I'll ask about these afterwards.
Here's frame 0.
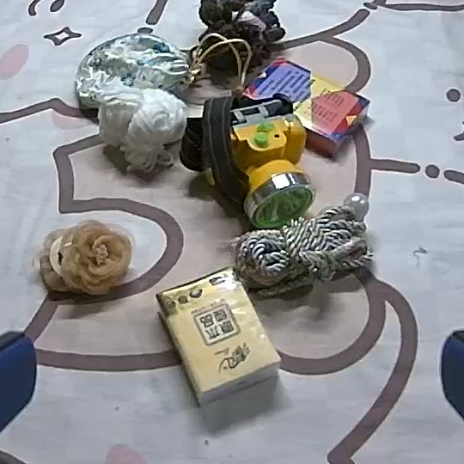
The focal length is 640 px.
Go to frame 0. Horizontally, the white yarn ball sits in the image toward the left.
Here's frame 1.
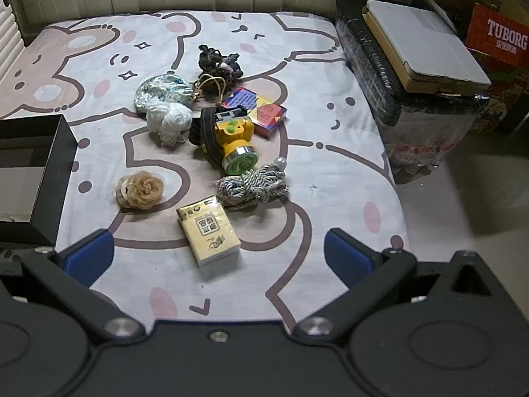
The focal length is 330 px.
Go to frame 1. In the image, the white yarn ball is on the left.
